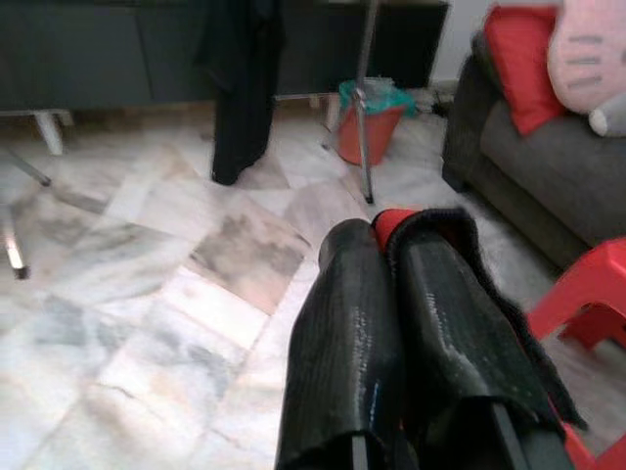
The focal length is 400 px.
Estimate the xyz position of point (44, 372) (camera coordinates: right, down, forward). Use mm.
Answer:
(-581, 309, 833)

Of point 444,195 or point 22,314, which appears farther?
point 444,195

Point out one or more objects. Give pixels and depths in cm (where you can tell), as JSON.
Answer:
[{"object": "black garment", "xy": [461, 236], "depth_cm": 8.0}, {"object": "dark sofa", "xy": [548, 186]}]

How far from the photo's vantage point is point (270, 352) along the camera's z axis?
917mm

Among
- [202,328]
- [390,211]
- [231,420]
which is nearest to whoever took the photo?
[390,211]

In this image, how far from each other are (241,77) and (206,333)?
26.14 inches

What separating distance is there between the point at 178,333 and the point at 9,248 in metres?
0.532

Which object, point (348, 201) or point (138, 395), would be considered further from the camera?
point (348, 201)

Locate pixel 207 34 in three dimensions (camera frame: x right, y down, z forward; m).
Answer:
(-0.256, -0.448, 0.921)

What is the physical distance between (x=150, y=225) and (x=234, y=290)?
0.373m

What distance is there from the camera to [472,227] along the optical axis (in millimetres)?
79

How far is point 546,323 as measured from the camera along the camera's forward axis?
2.486 feet

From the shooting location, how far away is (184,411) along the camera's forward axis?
801 mm

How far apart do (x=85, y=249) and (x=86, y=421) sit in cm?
50.1

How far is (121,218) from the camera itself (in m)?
1.211

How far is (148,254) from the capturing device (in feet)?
3.635

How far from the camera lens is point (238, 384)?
854 millimetres

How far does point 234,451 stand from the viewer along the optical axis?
2.475 ft
